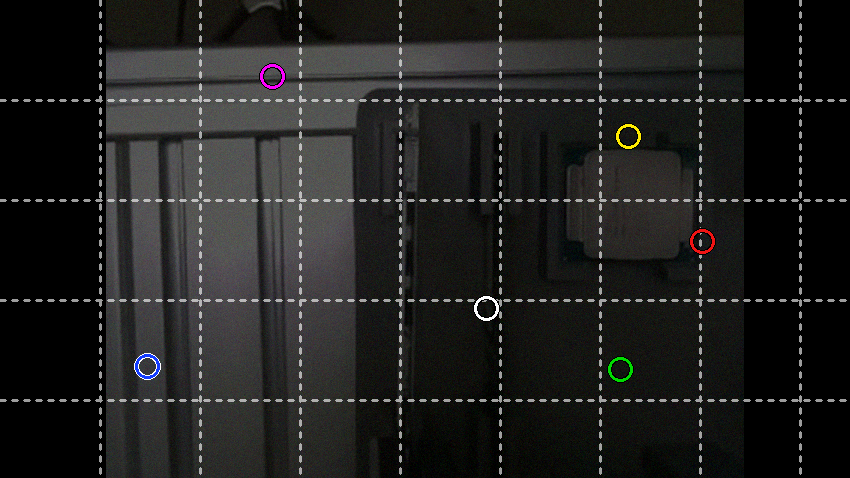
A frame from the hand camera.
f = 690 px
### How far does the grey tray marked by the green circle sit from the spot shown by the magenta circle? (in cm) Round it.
18 centimetres

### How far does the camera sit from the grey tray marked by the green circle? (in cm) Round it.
29 centimetres

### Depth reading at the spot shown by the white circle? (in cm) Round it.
28 centimetres

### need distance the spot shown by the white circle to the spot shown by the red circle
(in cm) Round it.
9 centimetres

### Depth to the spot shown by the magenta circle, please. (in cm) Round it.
27 centimetres

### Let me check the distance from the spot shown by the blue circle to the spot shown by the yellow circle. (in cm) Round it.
22 centimetres

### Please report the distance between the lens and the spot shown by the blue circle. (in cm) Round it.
28 centimetres

